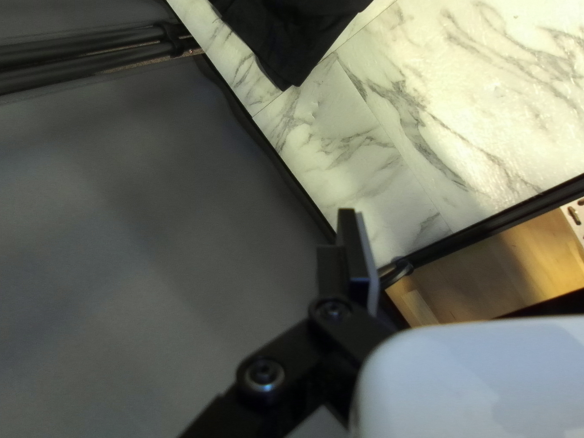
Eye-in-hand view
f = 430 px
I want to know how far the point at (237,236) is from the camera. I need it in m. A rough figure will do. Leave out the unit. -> 0.56
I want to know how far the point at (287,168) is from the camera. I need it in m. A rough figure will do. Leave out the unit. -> 0.69
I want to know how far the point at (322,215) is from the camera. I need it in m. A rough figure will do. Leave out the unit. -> 0.70
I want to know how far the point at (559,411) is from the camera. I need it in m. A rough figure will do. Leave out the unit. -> 0.07
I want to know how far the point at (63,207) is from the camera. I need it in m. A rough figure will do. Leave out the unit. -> 0.41
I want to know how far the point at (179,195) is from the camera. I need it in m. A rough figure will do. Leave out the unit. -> 0.52
